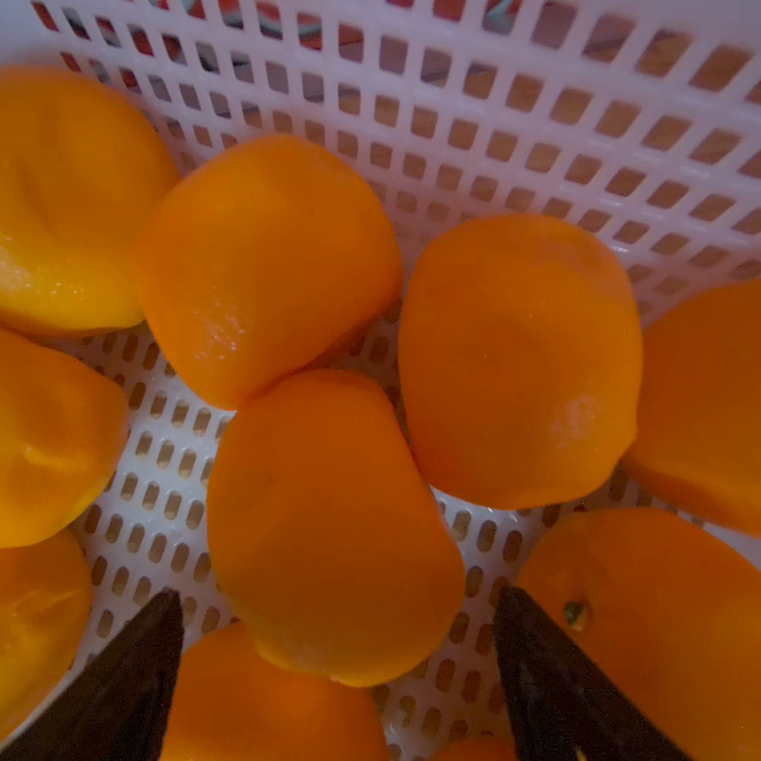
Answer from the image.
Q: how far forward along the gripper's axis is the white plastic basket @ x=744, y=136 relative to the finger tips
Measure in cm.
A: 3.4 cm
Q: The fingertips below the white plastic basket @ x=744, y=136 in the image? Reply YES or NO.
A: YES
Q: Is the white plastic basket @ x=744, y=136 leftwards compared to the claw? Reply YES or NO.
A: NO
